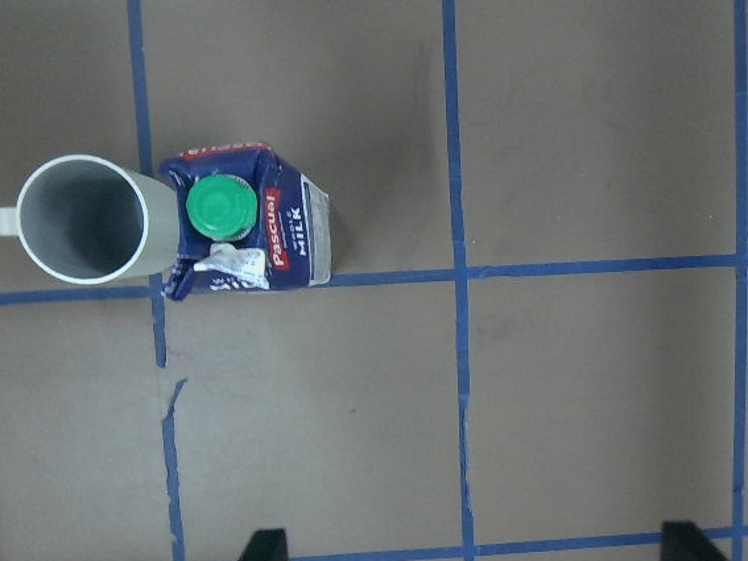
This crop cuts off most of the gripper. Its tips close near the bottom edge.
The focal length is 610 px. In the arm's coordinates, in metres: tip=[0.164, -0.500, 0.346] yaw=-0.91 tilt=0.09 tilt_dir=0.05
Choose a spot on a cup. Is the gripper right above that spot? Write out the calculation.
Cup: at (93, 221)
Where the gripper would land: (419, 370)
Error right in the picture ≈ -0.253 m
Error up in the picture ≈ 0.128 m
Picture right, in the arm's axes = (cos(yaw), sin(yaw)) = (cos(-0.91), sin(-0.91)) = (0.614, -0.790)
Picture up, in the arm's axes = (-sin(yaw), cos(yaw)) = (0.790, 0.614)
Move = error right × picture right + error up × picture up = -0.253 × (0.614, -0.790) + 0.128 × (0.790, 0.614) = (-0.054, 0.278) m
New position = tip + move = (0.164, -0.500) + (-0.054, 0.278) = (0.110, -0.222) m
Length of the move = √((-0.054)² + 0.278²) = 0.283 m
Lined up (within 0.02 m)? 0.283 ≥ 0.02, so no
